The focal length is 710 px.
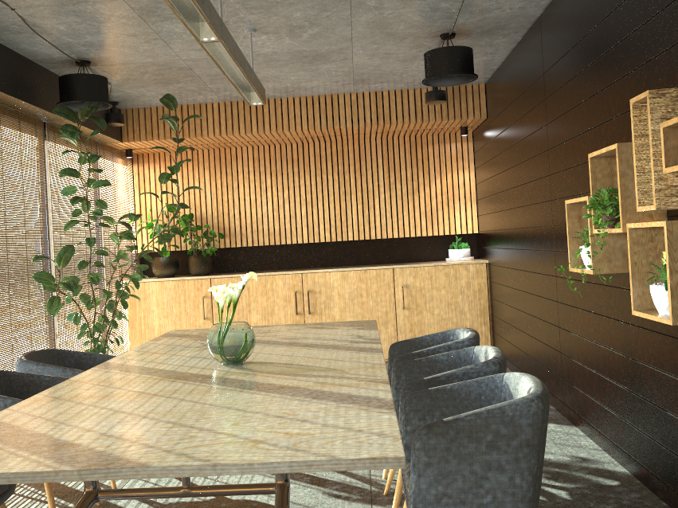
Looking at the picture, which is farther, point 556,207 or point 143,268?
point 143,268

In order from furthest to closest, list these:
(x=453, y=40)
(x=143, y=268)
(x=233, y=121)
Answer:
1. (x=233, y=121)
2. (x=143, y=268)
3. (x=453, y=40)

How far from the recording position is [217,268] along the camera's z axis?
10.3m

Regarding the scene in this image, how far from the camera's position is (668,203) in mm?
3454

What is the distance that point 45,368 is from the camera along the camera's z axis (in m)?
4.89

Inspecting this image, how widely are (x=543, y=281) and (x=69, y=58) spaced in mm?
4892

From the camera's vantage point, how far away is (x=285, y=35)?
20.5 ft

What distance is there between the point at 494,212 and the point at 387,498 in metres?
5.00

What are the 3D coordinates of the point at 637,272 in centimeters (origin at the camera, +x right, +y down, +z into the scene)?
(159, 10, 382)

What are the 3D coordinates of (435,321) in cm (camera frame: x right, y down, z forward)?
(127, 89, 941)

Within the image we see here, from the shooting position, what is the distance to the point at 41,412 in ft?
10.4

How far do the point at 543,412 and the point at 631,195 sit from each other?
59.3 inches

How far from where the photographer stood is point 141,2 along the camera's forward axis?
5.19 m

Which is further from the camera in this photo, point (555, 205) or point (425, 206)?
point (425, 206)

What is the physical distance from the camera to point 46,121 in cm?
729

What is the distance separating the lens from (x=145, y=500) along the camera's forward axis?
4.65m

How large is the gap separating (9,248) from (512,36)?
5.12m

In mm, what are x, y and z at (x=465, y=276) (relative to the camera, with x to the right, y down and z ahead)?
(1669, 297, 9387)

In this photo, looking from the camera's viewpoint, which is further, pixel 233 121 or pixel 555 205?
pixel 233 121

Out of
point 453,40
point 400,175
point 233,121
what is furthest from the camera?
point 400,175

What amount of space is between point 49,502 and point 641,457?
358 centimetres

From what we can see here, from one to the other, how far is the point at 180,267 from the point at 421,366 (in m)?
6.48

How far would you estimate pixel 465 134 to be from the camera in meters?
9.41
